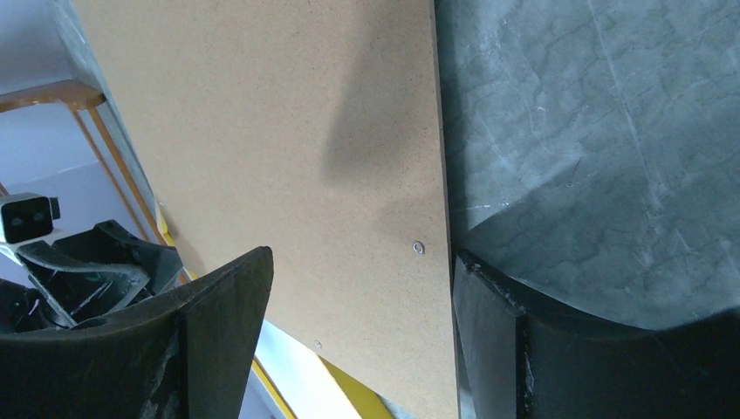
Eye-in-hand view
How far forward of the tool tip is the brown backing board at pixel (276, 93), along the tool axis? Measure in centimeters. A rough figure will do. Answer in a sentence. Answer: Moving straight along its axis, the tool tip reaches the level of the brown backing board after 6 cm.
